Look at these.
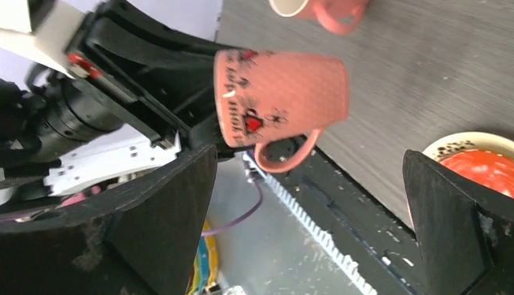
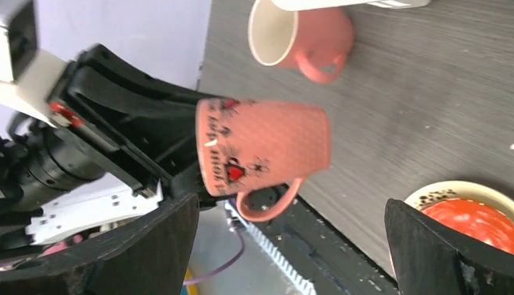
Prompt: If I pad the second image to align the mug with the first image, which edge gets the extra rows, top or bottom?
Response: bottom

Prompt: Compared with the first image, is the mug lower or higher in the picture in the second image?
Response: lower

